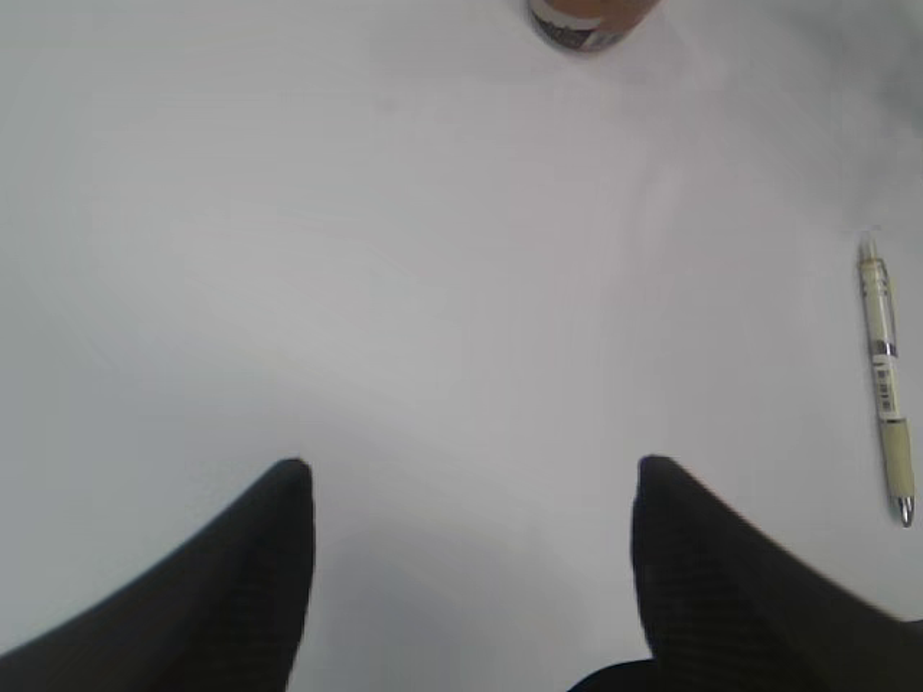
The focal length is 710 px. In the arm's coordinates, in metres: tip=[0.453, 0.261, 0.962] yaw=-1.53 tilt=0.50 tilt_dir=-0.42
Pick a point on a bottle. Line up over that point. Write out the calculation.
Bottle: at (581, 25)
Going straight down, the gripper lands at: (363, 428)
Error right in the picture: about 0.089 m
Error up in the picture: about 0.177 m
Picture right, in the arm's axes = (cos(yaw), sin(yaw)) = (cos(-1.53), sin(-1.53)) = (0.041, -0.999)
Picture up, in the arm's axes = (-sin(yaw), cos(yaw)) = (0.999, 0.041)
Move = error right * picture right + error up * picture up = 0.089 * (0.041, -0.999) + 0.177 * (0.999, 0.041) = (0.180, -0.082) m
New position = tip + move = (0.453, 0.261) + (0.180, -0.082) = (0.633, 0.179) m
Length of the move = sqrt(0.180^2 + (-0.082)^2) = 0.198 m
Lined up to begin with (within 0.02 m)? 0.198 >= 0.02, so no
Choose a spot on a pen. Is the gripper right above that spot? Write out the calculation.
Pen: at (876, 284)
Going straight down, the gripper lands at: (363, 428)
Error right in the picture: about 0.253 m
Error up in the picture: about 0.071 m
Picture right, in the arm's axes = (cos(yaw), sin(yaw)) = (cos(-1.53), sin(-1.53)) = (0.041, -0.999)
Picture up, in the arm's axes = (-sin(yaw), cos(yaw)) = (0.999, 0.041)
Move = error right * picture right + error up * picture up = 0.253 * (0.041, -0.999) + 0.071 * (0.999, 0.041) = (0.081, -0.250) m
New position = tip + move = (0.453, 0.261) + (0.081, -0.250) = (0.534, 0.011) m
Length of the move = sqrt(0.081^2 + (-0.250)^2) = 0.263 m
Lined up (within 0.02 m)? 0.263 >= 0.02, so no
